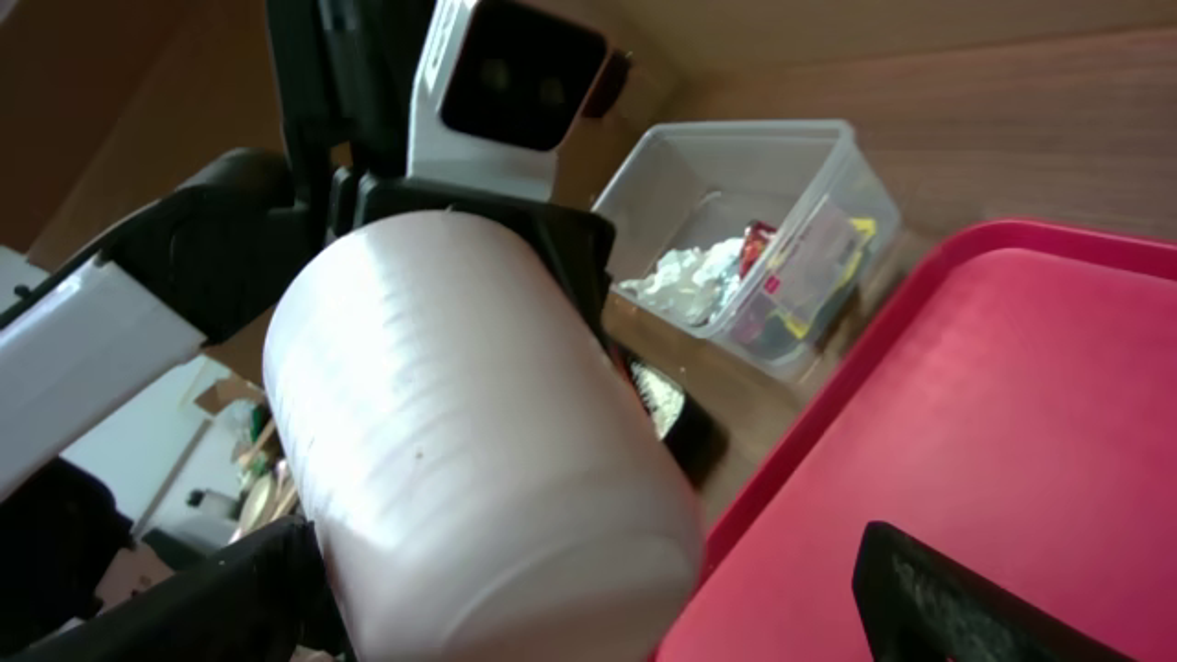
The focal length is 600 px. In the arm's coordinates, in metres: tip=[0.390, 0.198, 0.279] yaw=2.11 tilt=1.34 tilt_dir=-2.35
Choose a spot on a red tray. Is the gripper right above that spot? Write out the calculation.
Red tray: at (982, 434)
Going straight down, the gripper lands at: (581, 548)
Error right in the image ~ 0.023 m
Error up in the image ~ 0.157 m
Image right, in the arm's axes = (cos(yaw), sin(yaw)) = (cos(2.11), sin(2.11)) = (-0.513, 0.858)
Image up, in the arm's axes = (-sin(yaw), cos(yaw)) = (-0.858, -0.513)
Move = error right * image right + error up * image up = 0.023 * (-0.513, 0.858) + 0.157 * (-0.858, -0.513) = (-0.147, -0.061) m
New position = tip + move = (0.390, 0.198) + (-0.147, -0.061) = (0.243, 0.137) m
Distance to move = sqrt((-0.147)**2 + (-0.061)**2) = 0.159 m
Lined up (within 0.02 m)? 0.159 >= 0.02, so no
